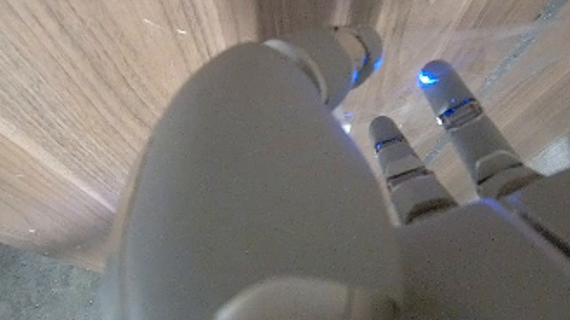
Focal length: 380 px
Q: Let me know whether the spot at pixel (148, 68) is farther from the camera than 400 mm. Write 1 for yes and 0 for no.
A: 0
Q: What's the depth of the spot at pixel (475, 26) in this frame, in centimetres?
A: Around 25.9 cm
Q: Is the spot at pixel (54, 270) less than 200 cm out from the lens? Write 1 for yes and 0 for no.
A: 1
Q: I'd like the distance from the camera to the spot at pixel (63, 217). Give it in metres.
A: Around 0.309 m
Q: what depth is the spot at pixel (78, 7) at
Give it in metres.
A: Around 0.144 m
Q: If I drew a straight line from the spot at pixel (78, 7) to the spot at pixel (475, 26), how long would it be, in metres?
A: Around 0.236 m
